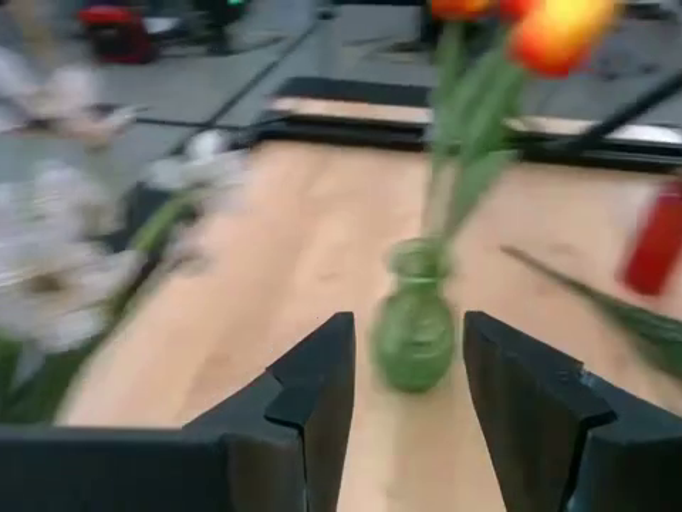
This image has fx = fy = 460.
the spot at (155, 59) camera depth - 384.6 centimeters
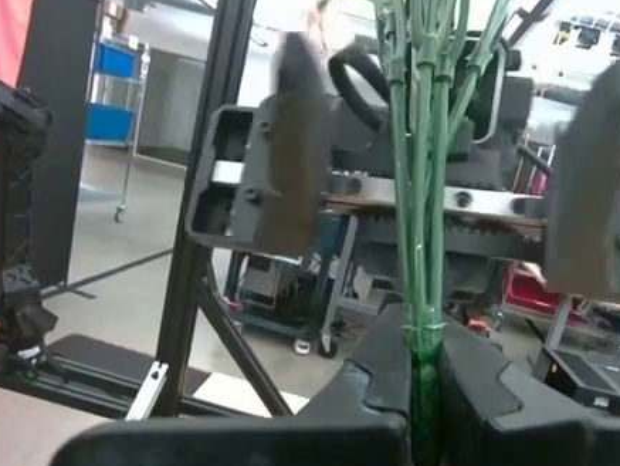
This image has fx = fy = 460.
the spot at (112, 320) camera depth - 275.3 centimeters
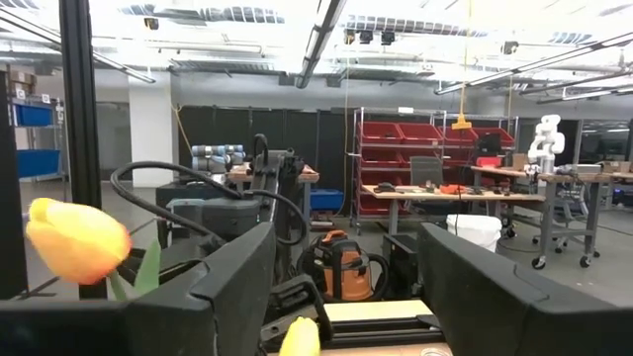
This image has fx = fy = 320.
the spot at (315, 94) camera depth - 526.7 centimeters
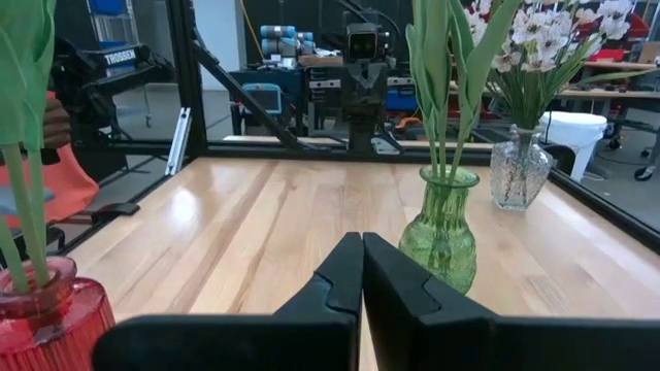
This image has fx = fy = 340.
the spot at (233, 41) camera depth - 506.8 centimeters
